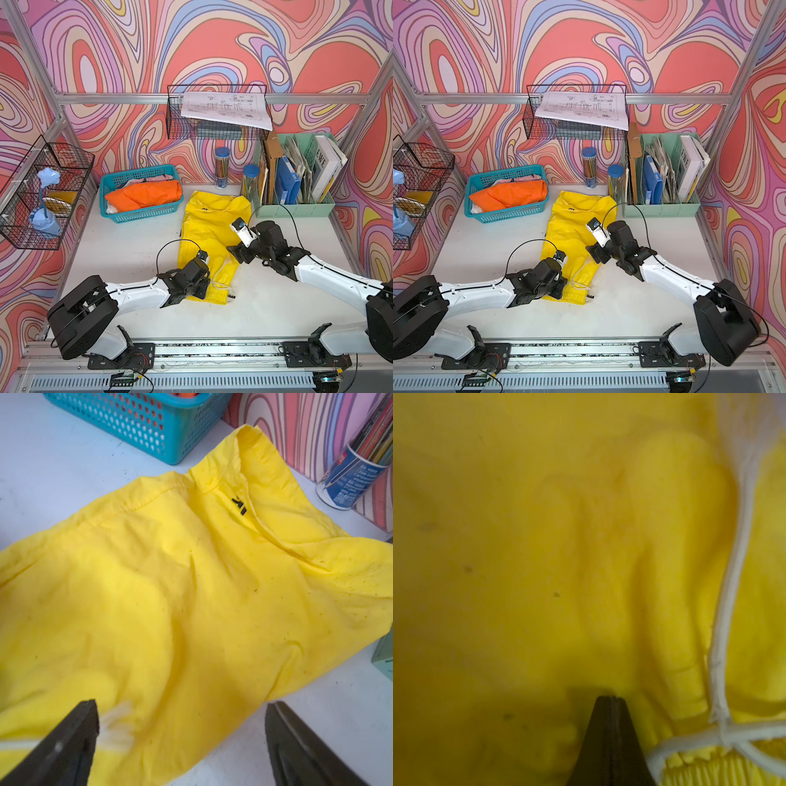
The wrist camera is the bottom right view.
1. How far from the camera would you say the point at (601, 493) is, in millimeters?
110
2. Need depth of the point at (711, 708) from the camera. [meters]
0.098
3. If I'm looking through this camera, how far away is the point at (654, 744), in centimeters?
10.1
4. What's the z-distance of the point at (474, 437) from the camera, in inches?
4.8
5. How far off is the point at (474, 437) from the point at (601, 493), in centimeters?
7.5
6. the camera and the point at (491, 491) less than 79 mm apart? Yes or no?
no
